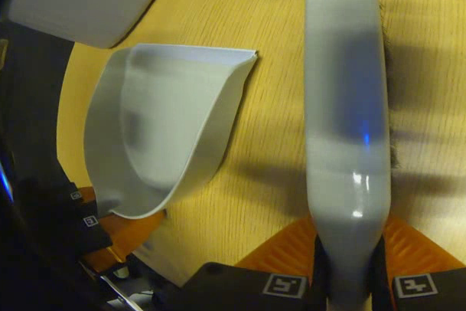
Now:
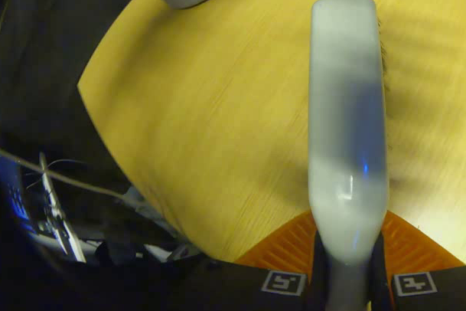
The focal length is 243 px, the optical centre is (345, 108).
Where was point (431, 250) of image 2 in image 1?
on the gripper
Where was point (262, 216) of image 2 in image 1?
out of view
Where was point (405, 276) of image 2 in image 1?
on the gripper
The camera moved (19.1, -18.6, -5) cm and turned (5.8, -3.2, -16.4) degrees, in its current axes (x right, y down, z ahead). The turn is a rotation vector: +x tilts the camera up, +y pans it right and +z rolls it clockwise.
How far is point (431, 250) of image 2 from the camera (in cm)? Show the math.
Same point in image 1: it moves with the camera, so can't triangulate
Depth by eye ≈ 8.8 cm
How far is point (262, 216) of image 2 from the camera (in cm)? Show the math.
Same point in image 1: out of view, so can't triangulate
Depth by eye ≈ 20.5 cm
